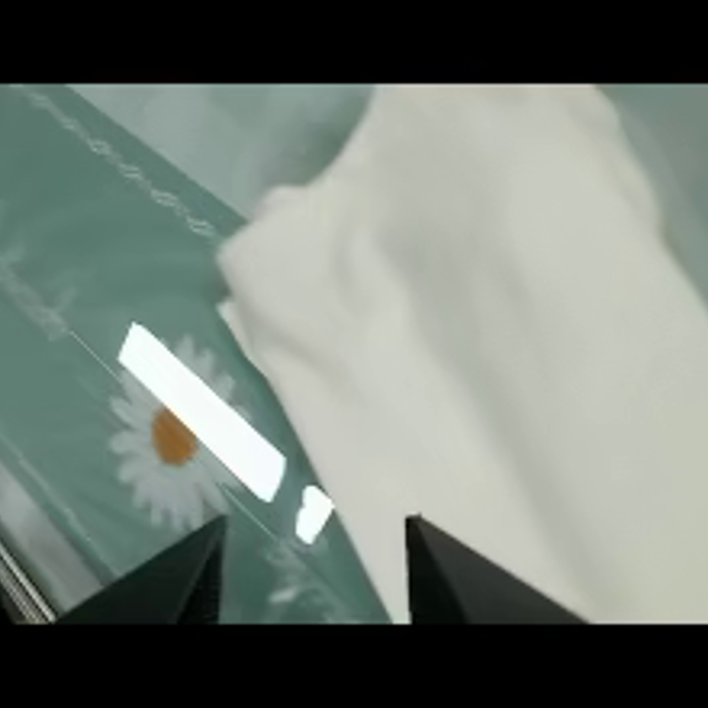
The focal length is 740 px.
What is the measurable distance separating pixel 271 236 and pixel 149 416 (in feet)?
0.507

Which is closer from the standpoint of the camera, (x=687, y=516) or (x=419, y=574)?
(x=419, y=574)

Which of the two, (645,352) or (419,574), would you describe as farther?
(645,352)

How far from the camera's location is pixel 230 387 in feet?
1.390

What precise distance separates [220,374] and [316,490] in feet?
0.298

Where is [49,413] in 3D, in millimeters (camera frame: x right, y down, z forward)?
(-223, 43, 527)

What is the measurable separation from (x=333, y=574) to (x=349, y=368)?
114 mm

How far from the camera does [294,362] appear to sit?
0.383m

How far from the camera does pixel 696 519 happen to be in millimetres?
309

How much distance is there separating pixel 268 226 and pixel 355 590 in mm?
197

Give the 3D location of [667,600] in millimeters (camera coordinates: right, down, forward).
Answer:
(130, 102, 310)

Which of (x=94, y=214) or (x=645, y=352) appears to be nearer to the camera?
(x=645, y=352)

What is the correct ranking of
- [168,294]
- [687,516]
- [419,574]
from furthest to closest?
[168,294]
[687,516]
[419,574]

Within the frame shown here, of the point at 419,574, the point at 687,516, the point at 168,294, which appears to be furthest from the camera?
the point at 168,294

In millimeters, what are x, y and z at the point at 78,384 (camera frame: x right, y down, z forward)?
(-193, 21, 506)

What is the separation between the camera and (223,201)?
0.414 metres

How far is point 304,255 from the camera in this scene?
383mm

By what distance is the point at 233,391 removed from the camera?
42.2 cm

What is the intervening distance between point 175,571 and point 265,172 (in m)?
0.282

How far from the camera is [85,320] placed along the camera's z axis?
497 millimetres

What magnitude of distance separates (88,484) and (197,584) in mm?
388

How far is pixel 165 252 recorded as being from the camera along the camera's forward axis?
44.7cm

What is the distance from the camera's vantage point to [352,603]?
1.264ft
